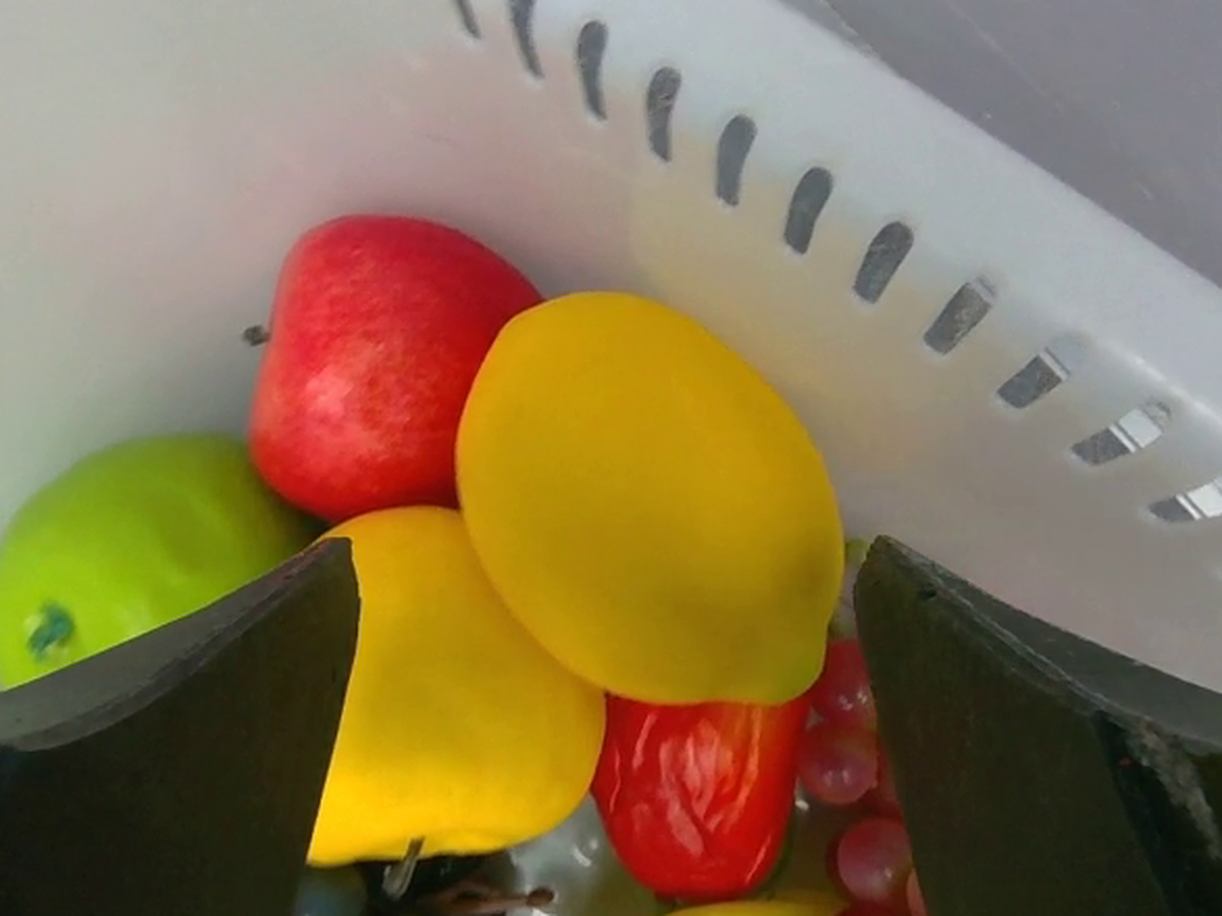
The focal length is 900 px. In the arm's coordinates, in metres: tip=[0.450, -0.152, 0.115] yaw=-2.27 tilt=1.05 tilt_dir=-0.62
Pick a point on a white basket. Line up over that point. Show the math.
White basket: at (53, 134)
Where the gripper would land: (611, 557)
Offset right in the picture ≈ -0.097 m
Offset up in the picture ≈ 0.074 m
Picture right, in the arm's axes = (cos(yaw), sin(yaw)) = (cos(-2.27), sin(-2.27)) = (-0.644, -0.765)
Picture up, in the arm's axes = (-sin(yaw), cos(yaw)) = (0.765, -0.644)
Move = offset right × picture right + offset up × picture up = -0.097 × (-0.644, -0.765) + 0.074 × (0.765, -0.644) = (0.119, 0.027) m
New position = tip + move = (0.450, -0.152) + (0.119, 0.027) = (0.569, -0.125) m
Distance to move = √(0.119² + 0.027²) = 0.122 m
Lined up before the move (within 0.02 m)? 0.122 ≥ 0.02, so no
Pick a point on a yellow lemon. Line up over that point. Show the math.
Yellow lemon: at (648, 494)
Where the gripper would land: (611, 557)
Offset right in the picture ≈ 0.007 m
Offset up in the picture ≈ 0.010 m
Picture right, in the arm's axes = (cos(yaw), sin(yaw)) = (cos(-2.27), sin(-2.27)) = (-0.644, -0.765)
Picture up, in the arm's axes = (-sin(yaw), cos(yaw)) = (0.765, -0.644)
Move = offset right × picture right + offset up × picture up = 0.007 × (-0.644, -0.765) + 0.010 × (0.765, -0.644) = (0.003, -0.012) m
New position = tip + move = (0.450, -0.152) + (0.003, -0.012) = (0.453, -0.164) m
Distance to move = √(0.003² + (-0.012)²) = 0.012 m
Lined up before the move (within 0.02 m)? 0.012 < 0.02, so yes
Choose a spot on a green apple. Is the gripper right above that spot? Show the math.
Green apple: at (157, 525)
Where the gripper would land: (611, 557)
Offset right in the picture ≈ -0.105 m
Offset up in the picture ≈ 0.008 m
Picture right, in the arm's axes = (cos(yaw), sin(yaw)) = (cos(-2.27), sin(-2.27)) = (-0.644, -0.765)
Picture up, in the arm's axes = (-sin(yaw), cos(yaw)) = (0.765, -0.644)
Move = offset right × picture right + offset up × picture up = -0.105 × (-0.644, -0.765) + 0.008 × (0.765, -0.644) = (0.074, 0.075) m
New position = tip + move = (0.450, -0.152) + (0.074, 0.075) = (0.524, -0.077) m
Distance to move = √(0.074² + 0.075²) = 0.105 m
Lined up (within 0.02 m)? 0.105 ≥ 0.02, so no
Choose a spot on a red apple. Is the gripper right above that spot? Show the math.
Red apple: at (396, 304)
Where the gripper would land: (611, 557)
Offset right in the picture ≈ -0.049 m
Offset up in the picture ≈ 0.054 m
Picture right, in the arm's axes = (cos(yaw), sin(yaw)) = (cos(-2.27), sin(-2.27)) = (-0.644, -0.765)
Picture up, in the arm's axes = (-sin(yaw), cos(yaw)) = (0.765, -0.644)
Move = offset right × picture right + offset up × picture up = -0.049 × (-0.644, -0.765) + 0.054 × (0.765, -0.644) = (0.073, 0.003) m
New position = tip + move = (0.450, -0.152) + (0.073, 0.003) = (0.523, -0.149) m
Distance to move = √(0.073² + 0.003²) = 0.073 m
Lined up (within 0.02 m)? 0.073 ≥ 0.02, so no
